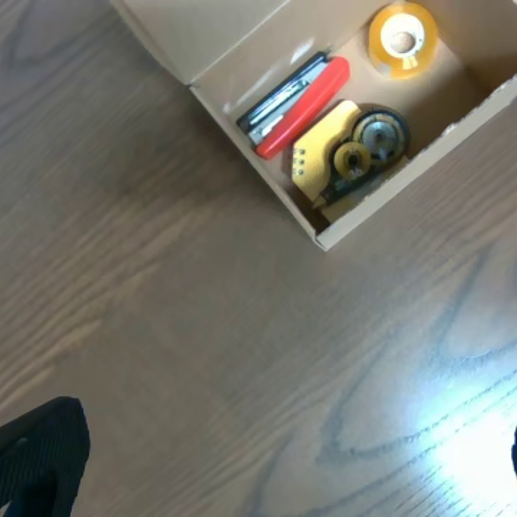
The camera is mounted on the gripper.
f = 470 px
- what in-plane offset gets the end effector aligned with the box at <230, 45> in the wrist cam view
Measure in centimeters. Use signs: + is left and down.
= 4.3, -6.4
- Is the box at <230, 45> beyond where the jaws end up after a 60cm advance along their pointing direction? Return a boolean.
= false
